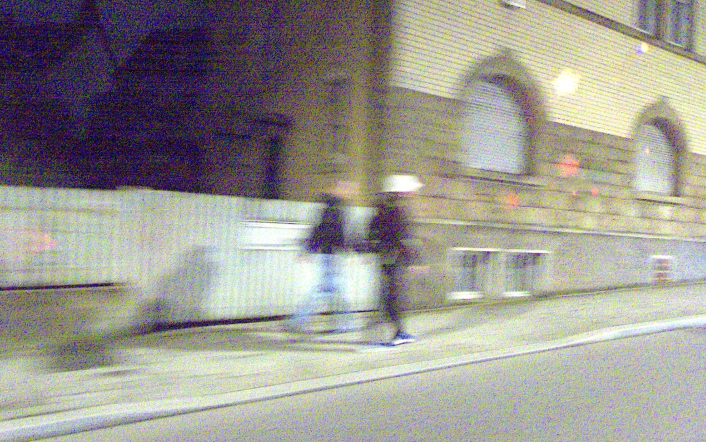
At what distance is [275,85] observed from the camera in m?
11.0

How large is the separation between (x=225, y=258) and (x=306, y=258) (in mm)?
1132

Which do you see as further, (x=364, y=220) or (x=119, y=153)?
(x=119, y=153)

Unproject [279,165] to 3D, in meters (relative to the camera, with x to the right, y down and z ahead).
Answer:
(-1.43, -1.05, 10.61)

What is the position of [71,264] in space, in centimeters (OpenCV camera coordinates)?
(-286, 42, 540)

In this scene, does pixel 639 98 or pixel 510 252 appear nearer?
pixel 510 252

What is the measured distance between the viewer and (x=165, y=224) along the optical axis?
19.8ft

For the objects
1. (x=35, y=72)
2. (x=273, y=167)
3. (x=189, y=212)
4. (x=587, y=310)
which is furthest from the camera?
(x=35, y=72)

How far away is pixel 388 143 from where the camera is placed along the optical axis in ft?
25.6

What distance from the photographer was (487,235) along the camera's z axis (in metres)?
8.84

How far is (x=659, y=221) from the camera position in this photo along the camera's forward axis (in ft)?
38.6

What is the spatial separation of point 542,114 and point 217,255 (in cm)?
618

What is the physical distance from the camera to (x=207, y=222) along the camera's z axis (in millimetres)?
6316

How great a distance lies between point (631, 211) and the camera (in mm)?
11228

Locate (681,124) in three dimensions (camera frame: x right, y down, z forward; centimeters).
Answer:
(704, -200, 1226)

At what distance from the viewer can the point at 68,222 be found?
641 centimetres

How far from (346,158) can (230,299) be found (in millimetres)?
3103

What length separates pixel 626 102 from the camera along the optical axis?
11.1 meters

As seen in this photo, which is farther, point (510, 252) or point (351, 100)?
point (510, 252)

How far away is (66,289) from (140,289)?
80 cm

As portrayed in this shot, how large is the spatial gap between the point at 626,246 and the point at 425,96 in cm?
565

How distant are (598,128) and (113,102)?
44.2 feet

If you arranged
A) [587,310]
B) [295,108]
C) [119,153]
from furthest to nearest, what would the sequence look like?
[119,153] → [295,108] → [587,310]
